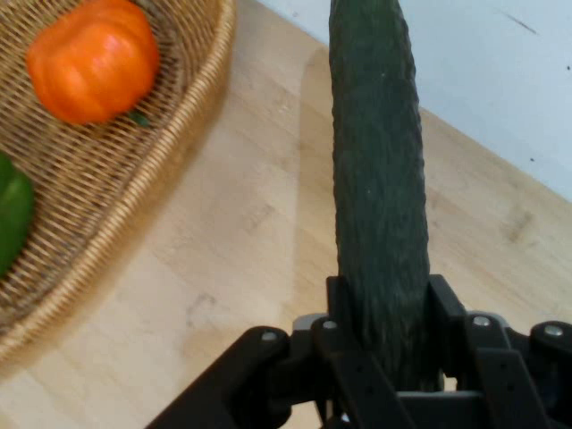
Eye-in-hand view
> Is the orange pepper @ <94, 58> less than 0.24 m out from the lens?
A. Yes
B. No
B
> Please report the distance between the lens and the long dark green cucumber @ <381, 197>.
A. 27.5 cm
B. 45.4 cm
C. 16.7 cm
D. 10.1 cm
C
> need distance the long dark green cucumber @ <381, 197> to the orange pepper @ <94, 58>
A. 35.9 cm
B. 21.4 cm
B
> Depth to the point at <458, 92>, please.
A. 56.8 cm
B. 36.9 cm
B
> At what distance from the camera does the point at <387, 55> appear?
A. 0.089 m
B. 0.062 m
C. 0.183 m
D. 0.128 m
C
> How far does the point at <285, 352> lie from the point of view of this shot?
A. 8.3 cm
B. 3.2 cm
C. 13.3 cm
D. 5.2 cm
C
